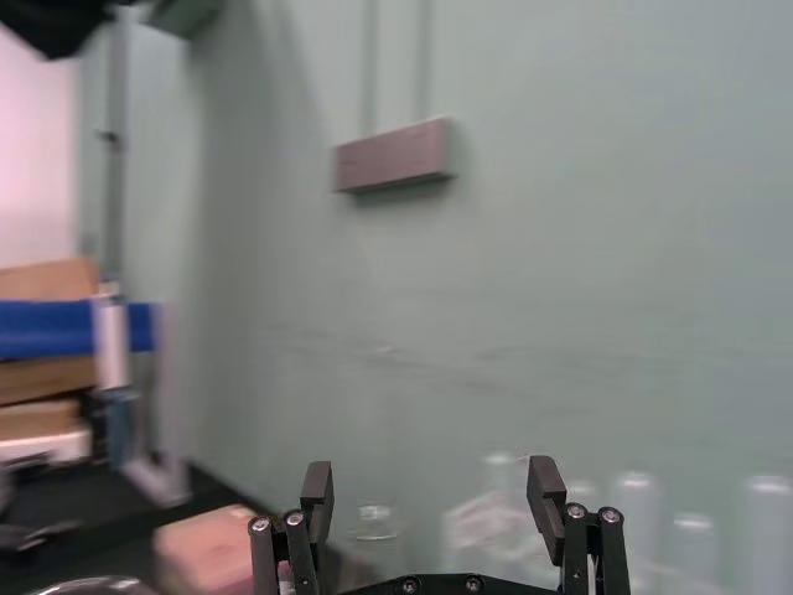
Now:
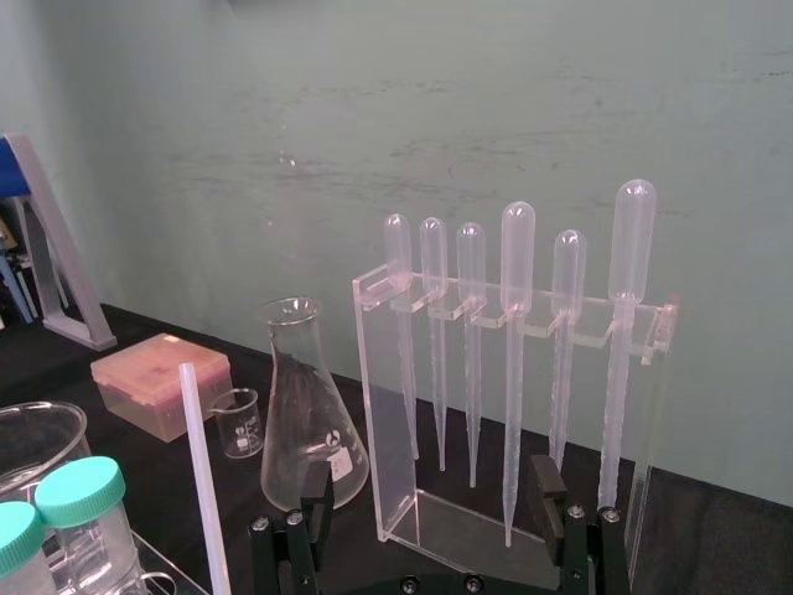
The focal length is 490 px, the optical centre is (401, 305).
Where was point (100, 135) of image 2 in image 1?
[221, 298]
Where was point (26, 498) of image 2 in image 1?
out of view
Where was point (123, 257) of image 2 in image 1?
[207, 406]
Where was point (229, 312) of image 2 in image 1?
[292, 481]
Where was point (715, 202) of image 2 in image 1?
out of view
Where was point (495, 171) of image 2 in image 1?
[583, 388]
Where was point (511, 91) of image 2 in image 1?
[604, 316]
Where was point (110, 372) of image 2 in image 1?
[177, 541]
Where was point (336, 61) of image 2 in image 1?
[439, 268]
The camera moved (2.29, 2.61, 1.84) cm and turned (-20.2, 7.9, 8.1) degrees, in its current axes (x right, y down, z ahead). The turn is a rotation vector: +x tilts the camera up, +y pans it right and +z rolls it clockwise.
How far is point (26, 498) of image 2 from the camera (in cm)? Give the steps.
In image 1: out of view, so can't triangulate
Estimated depth ~ 23.2 cm
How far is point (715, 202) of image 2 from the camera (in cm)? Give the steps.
In image 1: out of view, so can't triangulate
Estimated depth ~ 52.2 cm
